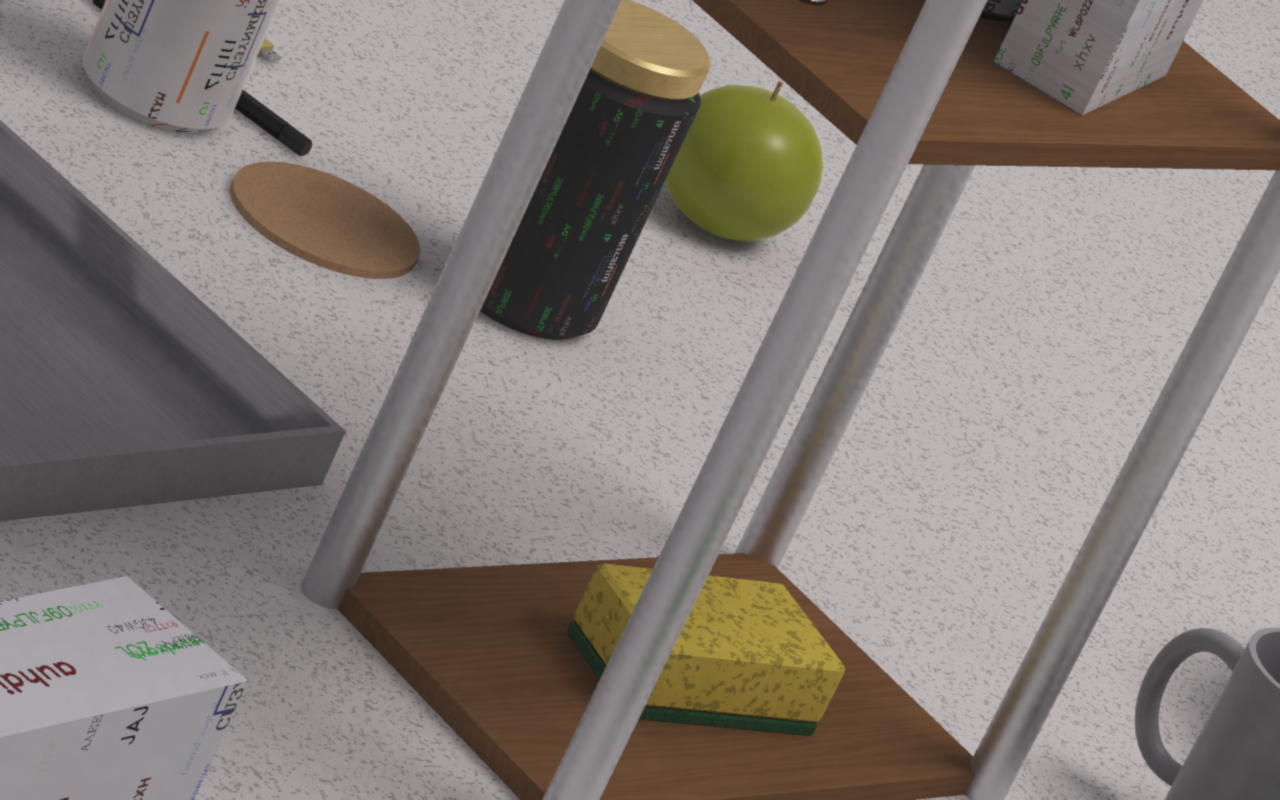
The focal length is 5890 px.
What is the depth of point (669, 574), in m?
2.152
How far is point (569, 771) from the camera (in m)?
2.190
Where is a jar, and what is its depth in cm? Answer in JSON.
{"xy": [601, 177], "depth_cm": 254.0}
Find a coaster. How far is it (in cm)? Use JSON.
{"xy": [325, 220], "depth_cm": 258.8}
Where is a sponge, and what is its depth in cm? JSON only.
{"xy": [720, 653], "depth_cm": 229.3}
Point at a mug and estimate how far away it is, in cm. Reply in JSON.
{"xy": [1232, 727], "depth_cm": 235.2}
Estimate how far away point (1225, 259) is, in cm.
299.8
